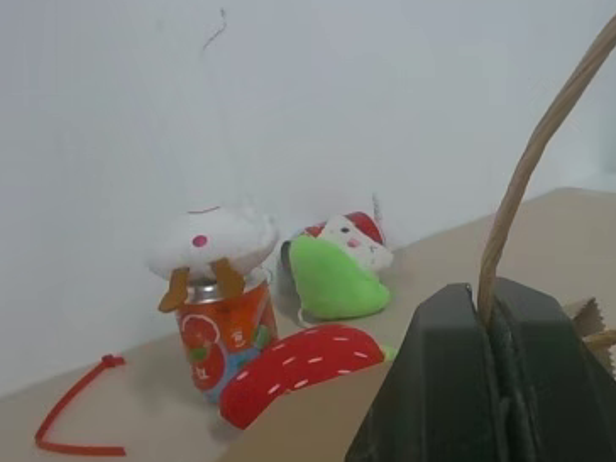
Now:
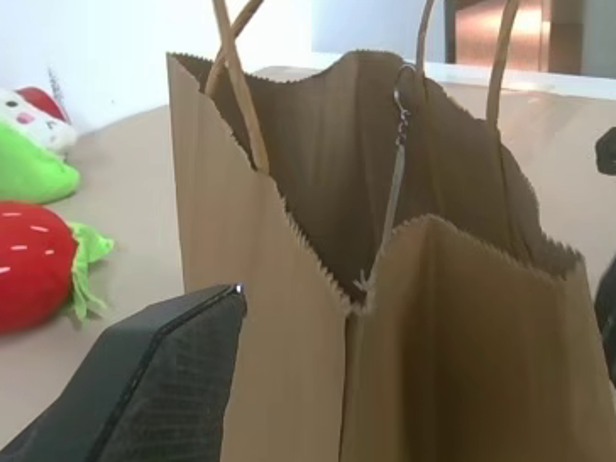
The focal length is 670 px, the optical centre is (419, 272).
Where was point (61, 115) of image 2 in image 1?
[380, 238]
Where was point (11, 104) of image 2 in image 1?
[344, 230]
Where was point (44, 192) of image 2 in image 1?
[361, 308]
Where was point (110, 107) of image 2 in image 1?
[417, 226]
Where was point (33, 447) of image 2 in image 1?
on the gripper
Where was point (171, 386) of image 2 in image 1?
on the gripper
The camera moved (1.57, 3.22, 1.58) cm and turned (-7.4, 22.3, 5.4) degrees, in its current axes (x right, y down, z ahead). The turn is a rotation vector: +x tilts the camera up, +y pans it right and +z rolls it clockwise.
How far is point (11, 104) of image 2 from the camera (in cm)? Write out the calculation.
In image 1: (344, 230)
Lens distortion: too large to triangulate
Depth by eye ~ 46.9 cm
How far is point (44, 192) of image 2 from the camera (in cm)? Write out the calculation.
In image 1: (361, 308)
Lens distortion: small
Corrected for the turn = (361, 308) rotated by (7.4, -22.3, -5.4) degrees = (74, 239)
Disparity in y = 239 - 192 = 47 px
Pixels from centre = 239 - 272 = -33 px
Depth = (focal length * move down - pixels from centre * move ahead) / disparity = (670 * 3.22 - (-33) * 1.58) / 47 = (2157.4 - (-52.14)) / 47 = 2209.54 / 47 = 47.0 cm
